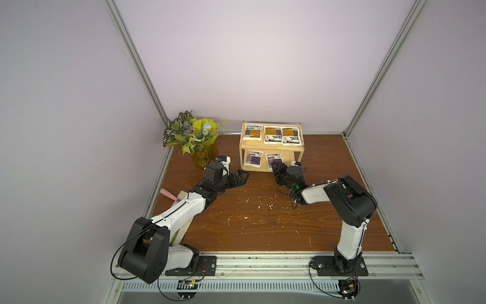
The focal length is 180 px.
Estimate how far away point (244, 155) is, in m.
1.098
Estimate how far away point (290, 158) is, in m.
1.083
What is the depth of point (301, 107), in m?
1.108
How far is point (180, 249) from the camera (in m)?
0.597
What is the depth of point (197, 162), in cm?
105.5
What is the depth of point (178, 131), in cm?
96.9
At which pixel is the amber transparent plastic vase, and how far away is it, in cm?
(201, 155), 107.9 cm
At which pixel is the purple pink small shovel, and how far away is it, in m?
(168, 194), 0.946 m
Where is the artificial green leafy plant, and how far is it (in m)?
(184, 130), 1.019 m
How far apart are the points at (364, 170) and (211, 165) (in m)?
0.941
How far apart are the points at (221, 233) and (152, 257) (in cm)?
45.5
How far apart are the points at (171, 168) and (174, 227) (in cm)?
68.3
